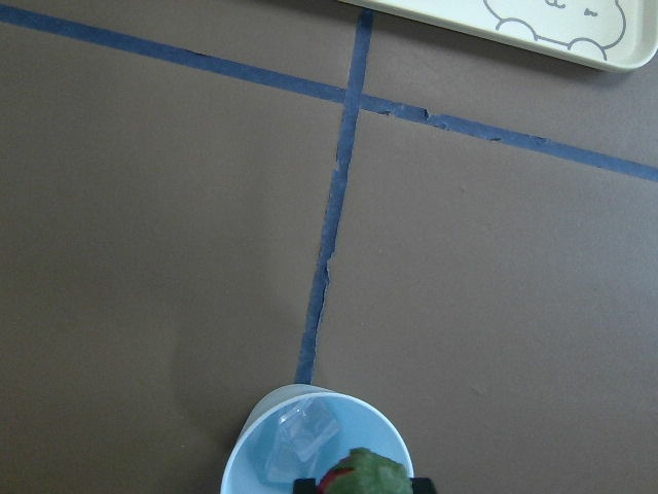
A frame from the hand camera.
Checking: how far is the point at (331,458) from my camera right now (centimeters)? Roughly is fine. 26 centimeters from the camera.
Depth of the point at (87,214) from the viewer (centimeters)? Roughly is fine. About 26 centimeters from the camera.
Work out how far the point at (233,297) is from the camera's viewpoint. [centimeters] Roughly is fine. About 27 centimeters from the camera.
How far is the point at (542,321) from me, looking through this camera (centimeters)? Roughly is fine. I'd say 31 centimeters.
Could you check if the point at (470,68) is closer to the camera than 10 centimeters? no
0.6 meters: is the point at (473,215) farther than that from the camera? no
